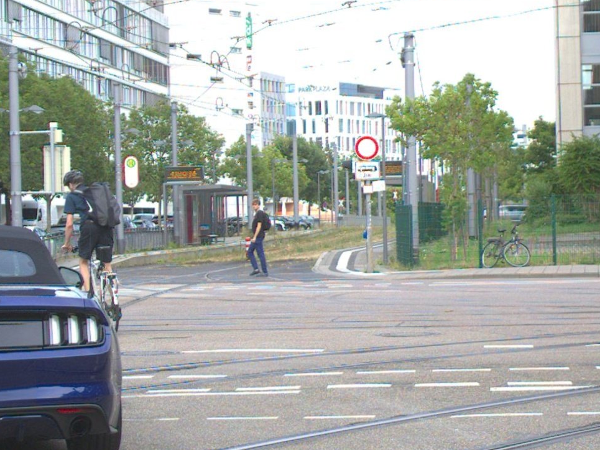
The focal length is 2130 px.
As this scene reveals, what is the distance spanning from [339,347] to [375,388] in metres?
5.07

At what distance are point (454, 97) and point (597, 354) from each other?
1457 inches

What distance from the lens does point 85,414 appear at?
10.5m

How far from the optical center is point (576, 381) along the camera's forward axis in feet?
54.3

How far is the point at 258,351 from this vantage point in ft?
68.7

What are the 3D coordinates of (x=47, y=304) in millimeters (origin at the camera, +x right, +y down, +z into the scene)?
(-1294, 407, 10909)

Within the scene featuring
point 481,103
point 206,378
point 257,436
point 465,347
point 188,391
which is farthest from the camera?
point 481,103

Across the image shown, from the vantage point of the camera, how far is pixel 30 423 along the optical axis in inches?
425

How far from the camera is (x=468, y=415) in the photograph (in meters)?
14.2

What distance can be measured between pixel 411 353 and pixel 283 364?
5.23ft

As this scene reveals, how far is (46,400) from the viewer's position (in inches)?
424

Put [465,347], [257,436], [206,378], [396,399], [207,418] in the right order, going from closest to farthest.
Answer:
[257,436], [207,418], [396,399], [206,378], [465,347]

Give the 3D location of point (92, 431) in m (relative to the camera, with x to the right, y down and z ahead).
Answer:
(-1.07, 1.06, 10.99)

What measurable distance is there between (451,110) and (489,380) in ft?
133

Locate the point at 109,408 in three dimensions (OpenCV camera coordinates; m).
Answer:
(-0.99, 0.95, 11.01)

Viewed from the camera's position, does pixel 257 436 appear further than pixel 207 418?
No

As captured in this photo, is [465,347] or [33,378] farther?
[465,347]

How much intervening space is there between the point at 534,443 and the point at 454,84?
45.3 metres

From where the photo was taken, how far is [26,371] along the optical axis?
10.8m

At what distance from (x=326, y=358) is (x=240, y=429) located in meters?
6.23

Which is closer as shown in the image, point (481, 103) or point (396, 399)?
point (396, 399)

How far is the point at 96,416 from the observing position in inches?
433

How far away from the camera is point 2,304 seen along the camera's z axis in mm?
10866
